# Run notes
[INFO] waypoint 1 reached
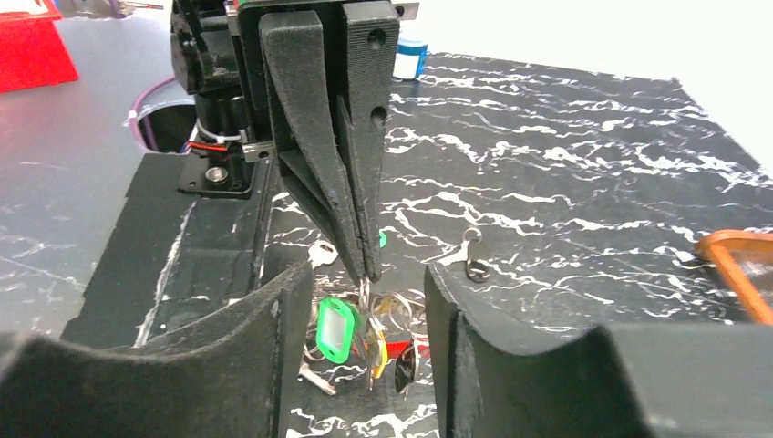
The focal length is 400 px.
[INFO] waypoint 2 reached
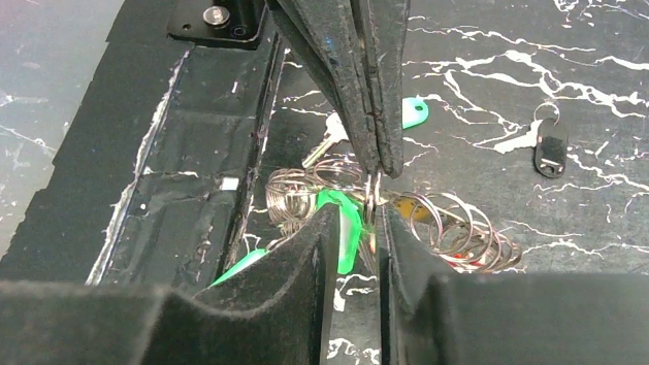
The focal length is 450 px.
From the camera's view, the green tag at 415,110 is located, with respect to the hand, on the right.
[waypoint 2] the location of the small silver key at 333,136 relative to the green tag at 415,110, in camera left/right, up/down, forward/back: 2.2 inches left, 0.8 inches down and 0.6 inches back
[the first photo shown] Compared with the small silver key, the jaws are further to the right in the image.
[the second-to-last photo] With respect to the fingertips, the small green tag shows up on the left side of the frame.
